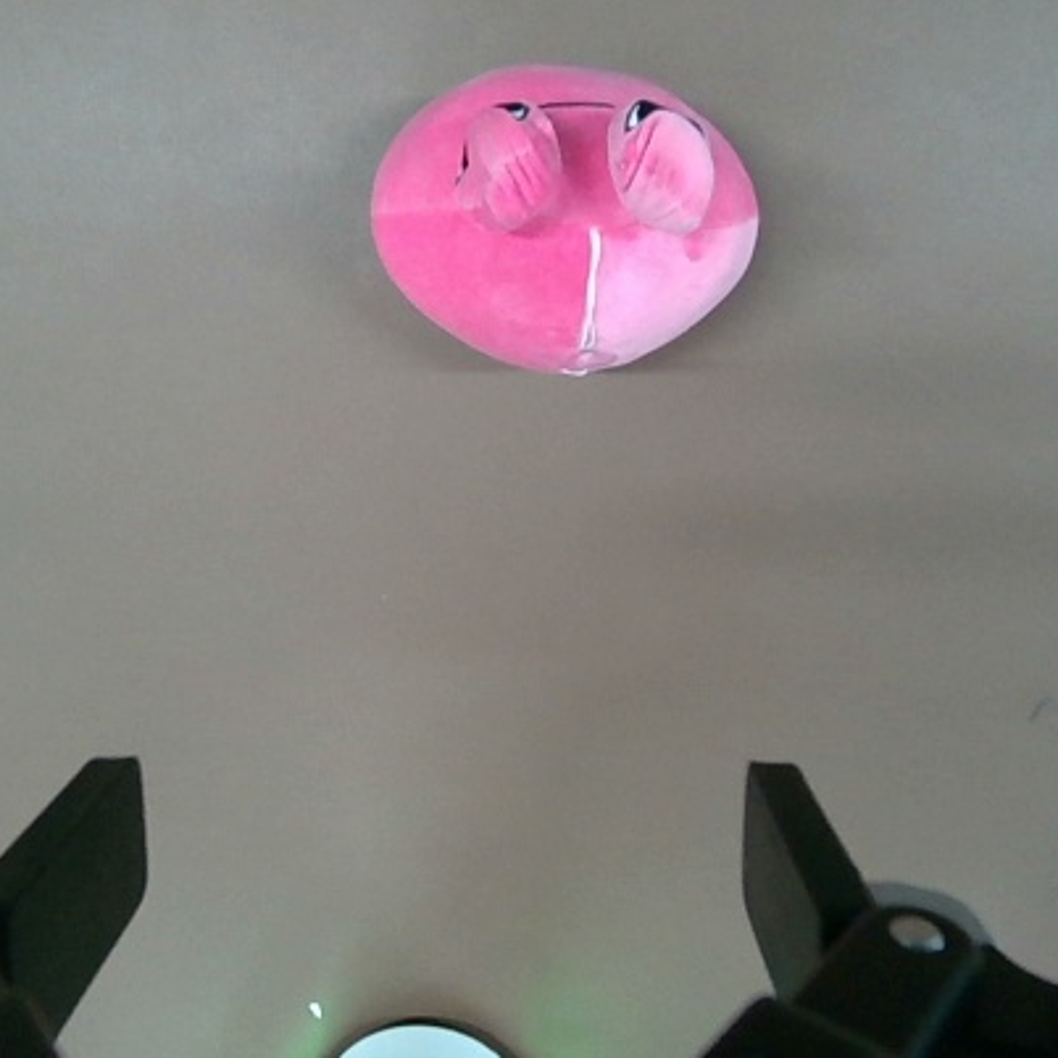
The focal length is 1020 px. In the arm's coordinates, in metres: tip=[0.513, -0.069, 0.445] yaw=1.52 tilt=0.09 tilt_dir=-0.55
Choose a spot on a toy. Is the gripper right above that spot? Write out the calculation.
Toy: pixel (561, 214)
Spot straight below the gripper: (524, 415)
Gap right in the picture ~ 0.022 m
Gap up in the picture ~ 0.109 m
Picture right, in the arm's axes = (cos(yaw), sin(yaw)) = (cos(1.52), sin(1.52)) = (0.051, 0.999)
Picture up, in the arm's axes = (-sin(yaw), cos(yaw)) = (-0.999, 0.051)
Move = gap right * picture right + gap up * picture up = 0.022 * (0.051, 0.999) + 0.109 * (-0.999, 0.051) = (-0.108, 0.028) m
New position = tip + move = (0.513, -0.069) + (-0.108, 0.028) = (0.405, -0.041) m
Length of the move = sqrt((-0.108)**2 + 0.028**2) = 0.112 m
Lined up (within 0.02 m)? 0.112 >= 0.02, so no
